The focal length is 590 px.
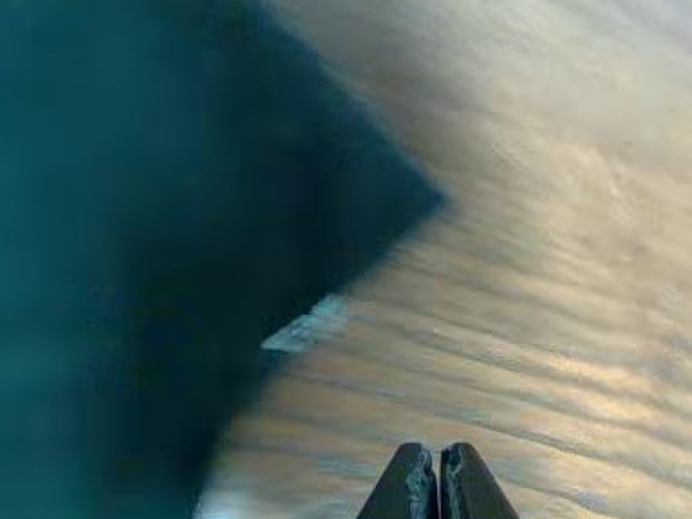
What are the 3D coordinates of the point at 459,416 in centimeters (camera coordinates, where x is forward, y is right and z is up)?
(17.6, 3.5, -4.8)

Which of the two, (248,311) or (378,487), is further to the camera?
(248,311)

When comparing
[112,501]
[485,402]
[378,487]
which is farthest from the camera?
[485,402]

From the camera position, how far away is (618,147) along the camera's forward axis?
0.20 metres

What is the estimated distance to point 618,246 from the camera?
0.629 feet

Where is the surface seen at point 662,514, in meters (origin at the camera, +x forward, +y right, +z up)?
(0.182, 0.106, -0.086)

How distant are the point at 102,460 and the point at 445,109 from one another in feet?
0.46

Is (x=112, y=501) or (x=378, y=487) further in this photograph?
(x=112, y=501)

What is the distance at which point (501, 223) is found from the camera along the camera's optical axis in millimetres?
186

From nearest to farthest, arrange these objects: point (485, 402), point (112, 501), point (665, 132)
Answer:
point (112, 501)
point (485, 402)
point (665, 132)

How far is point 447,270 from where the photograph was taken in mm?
181

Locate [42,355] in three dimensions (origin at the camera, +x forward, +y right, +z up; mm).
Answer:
(157, -73, -24)

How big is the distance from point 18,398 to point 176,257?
4.9cm

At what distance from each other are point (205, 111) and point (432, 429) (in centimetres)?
11.2

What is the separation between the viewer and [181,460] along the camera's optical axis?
16.1 centimetres

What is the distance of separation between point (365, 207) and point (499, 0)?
0.290 ft

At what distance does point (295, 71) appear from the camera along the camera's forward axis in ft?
0.58

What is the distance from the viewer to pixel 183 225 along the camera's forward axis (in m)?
0.17

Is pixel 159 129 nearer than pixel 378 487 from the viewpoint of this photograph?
No

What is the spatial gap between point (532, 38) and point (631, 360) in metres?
0.12

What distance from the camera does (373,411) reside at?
17.3 cm

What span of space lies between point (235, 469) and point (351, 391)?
37mm

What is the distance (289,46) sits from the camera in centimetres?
18.2
